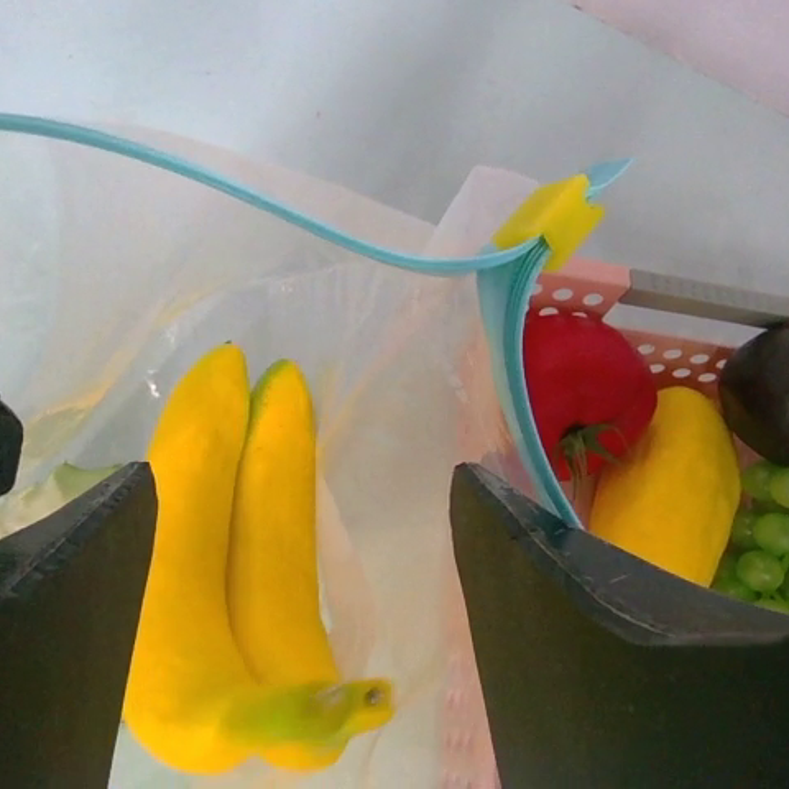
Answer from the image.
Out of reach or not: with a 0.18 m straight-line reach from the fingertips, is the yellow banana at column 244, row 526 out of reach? No
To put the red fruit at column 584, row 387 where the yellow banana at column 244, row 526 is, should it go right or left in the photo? left
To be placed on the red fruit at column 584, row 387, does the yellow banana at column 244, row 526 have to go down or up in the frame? up
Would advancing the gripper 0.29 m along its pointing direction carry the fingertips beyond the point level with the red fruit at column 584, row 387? Yes
